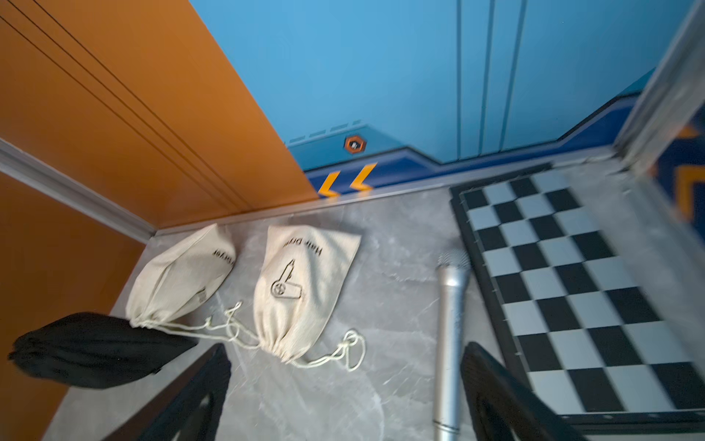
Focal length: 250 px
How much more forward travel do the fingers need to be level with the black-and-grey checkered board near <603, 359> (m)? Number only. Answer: 0.112
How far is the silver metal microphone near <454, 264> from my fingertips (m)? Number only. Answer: 0.309
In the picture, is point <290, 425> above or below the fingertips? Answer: Below
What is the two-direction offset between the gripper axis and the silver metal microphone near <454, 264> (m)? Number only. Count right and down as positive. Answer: 0.157, 0.132
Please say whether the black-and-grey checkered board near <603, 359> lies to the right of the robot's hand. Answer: Yep
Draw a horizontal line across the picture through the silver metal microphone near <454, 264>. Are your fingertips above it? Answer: Nope
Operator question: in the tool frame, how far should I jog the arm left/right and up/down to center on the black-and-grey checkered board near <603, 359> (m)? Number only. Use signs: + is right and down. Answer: 0.275, 0.158
